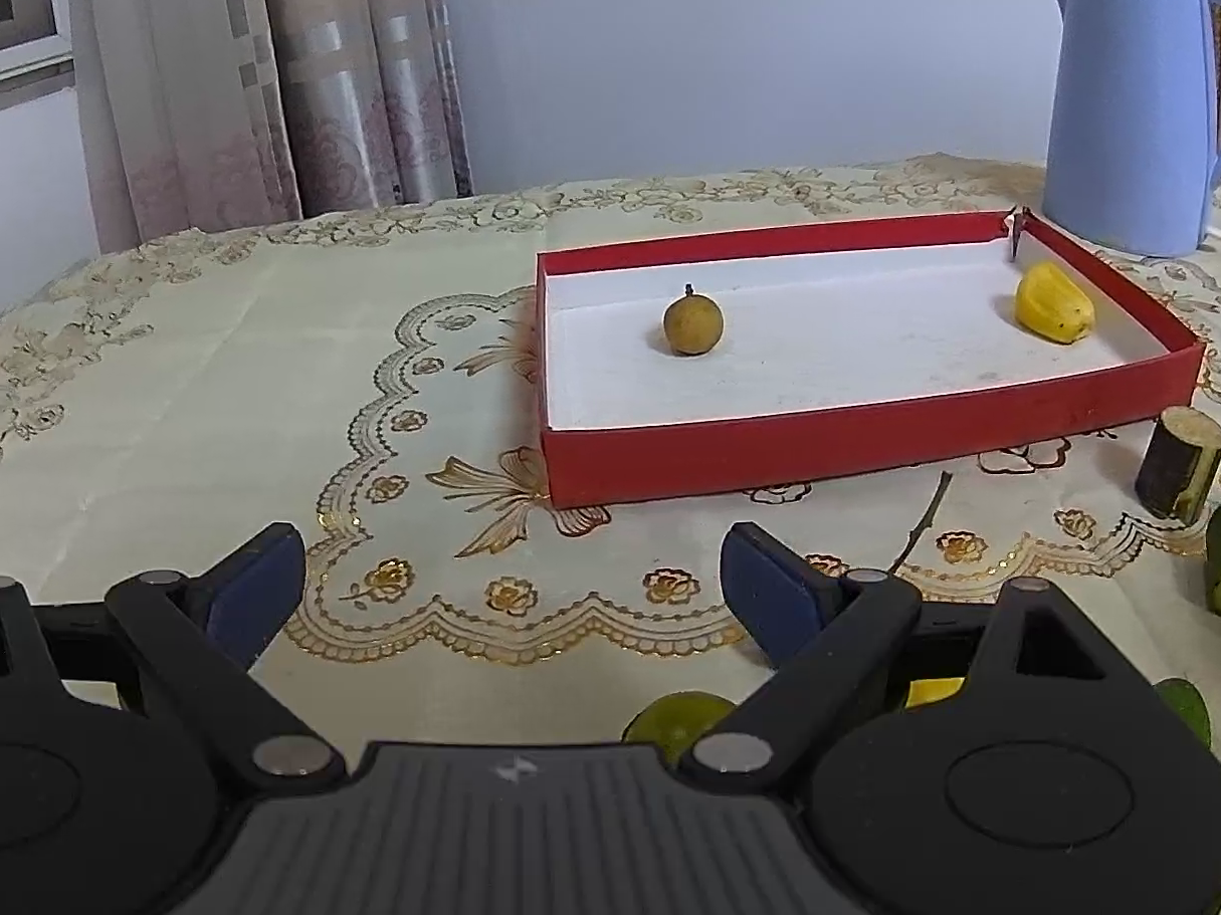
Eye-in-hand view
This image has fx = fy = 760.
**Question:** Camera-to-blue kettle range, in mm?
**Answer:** 388

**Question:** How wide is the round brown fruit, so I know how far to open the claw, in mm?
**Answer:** 30

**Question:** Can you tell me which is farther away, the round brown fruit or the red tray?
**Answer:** round brown fruit

